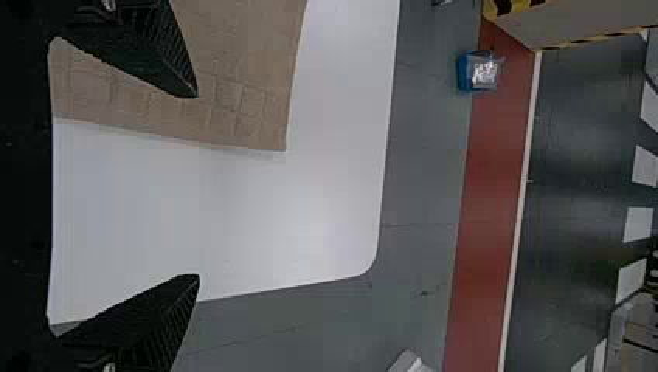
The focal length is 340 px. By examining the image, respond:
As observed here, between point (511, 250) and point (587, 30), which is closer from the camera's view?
point (587, 30)

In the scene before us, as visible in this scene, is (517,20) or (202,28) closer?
(202,28)

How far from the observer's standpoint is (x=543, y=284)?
3084mm

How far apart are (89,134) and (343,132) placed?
283 mm

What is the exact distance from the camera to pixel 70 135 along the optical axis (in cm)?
28.0

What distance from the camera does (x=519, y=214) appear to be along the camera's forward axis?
265.9 cm

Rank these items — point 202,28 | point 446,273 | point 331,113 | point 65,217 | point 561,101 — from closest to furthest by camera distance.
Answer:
point 65,217 < point 202,28 < point 331,113 < point 446,273 < point 561,101

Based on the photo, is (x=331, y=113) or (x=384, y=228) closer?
(x=331, y=113)

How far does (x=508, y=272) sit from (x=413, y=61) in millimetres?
1852

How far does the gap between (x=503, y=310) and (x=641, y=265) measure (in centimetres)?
500.3

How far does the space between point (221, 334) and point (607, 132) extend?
469.7 cm

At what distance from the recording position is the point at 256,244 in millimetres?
395

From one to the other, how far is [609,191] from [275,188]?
16.862 feet

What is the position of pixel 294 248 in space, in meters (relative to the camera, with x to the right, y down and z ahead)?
(-0.051, 0.081, 0.427)

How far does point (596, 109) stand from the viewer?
364.3 centimetres

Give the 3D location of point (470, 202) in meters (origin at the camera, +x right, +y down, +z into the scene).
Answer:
(0.900, 0.117, 2.212)

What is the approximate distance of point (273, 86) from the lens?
1.278 feet

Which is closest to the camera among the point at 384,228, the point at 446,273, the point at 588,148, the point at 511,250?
the point at 384,228

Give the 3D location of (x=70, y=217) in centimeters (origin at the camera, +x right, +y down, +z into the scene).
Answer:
(-22.5, 2.8, 28.5)

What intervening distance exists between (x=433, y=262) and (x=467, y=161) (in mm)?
680

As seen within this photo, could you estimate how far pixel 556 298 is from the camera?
331.9 cm

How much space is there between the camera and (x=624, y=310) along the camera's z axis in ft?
16.119

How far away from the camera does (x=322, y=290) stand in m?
1.490
